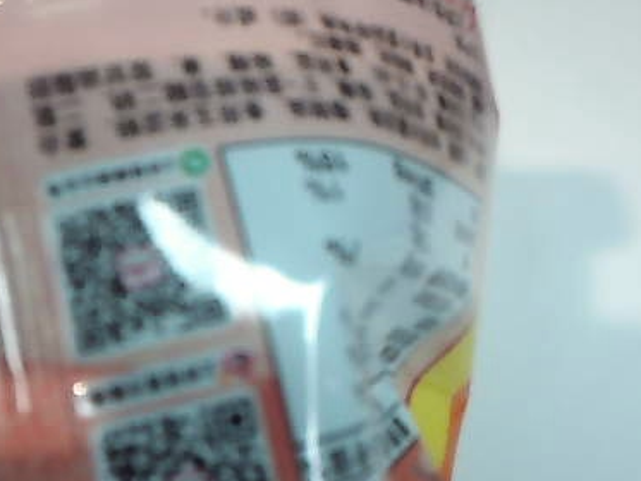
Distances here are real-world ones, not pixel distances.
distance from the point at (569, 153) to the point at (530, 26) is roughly 2.0 inches
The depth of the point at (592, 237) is 10.1 inches.
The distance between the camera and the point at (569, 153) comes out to 10.5 inches.
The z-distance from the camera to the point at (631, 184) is 10.2 inches.
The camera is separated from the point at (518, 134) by 10.7 inches.
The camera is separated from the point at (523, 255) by 10.1 inches.
